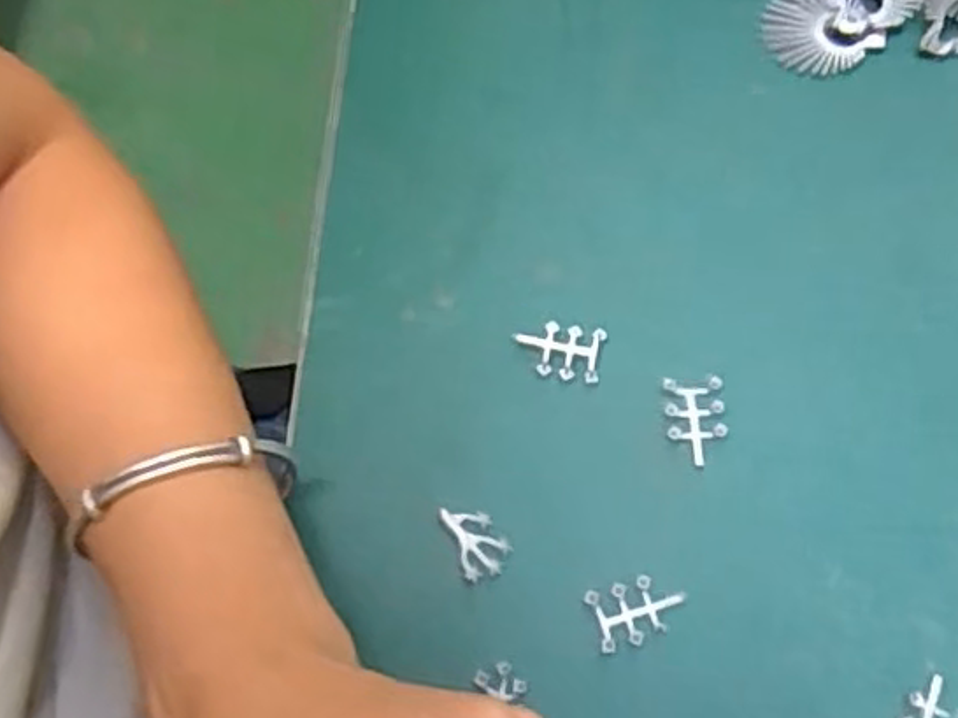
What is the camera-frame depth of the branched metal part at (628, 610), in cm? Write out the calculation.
Edges: (592, 621), (685, 596)
Actual size across the view ≈ 2.9 cm
Size in the image = sqrt((685 - 592)^2 + (621 - 596)^2) = 96 px
Focal length ≈ 1070 px
Distance = focal length * actual size / size in the image = 1070 * 2.9 / 96 = 32.3 cm
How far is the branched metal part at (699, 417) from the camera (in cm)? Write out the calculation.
Edges: (698, 381), (697, 469)
Actual size across the view ≈ 2.9 cm
Size in the image = sqrt((698 - 697)^2 + (469 - 381)^2) = 88 px
Distance = focal length * actual size / size in the image = 1070 * 2.9 / 88 = 35.3 cm
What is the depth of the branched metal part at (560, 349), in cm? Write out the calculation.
Edges: (512, 337), (602, 352)
Actual size across the view ≈ 3.0 cm
Size in the image = sqrt((602 - 512)^2 + (352 - 337)^2) = 91 px
Distance = focal length * actual size / size in the image = 1070 * 3.0 / 91 = 35.3 cm
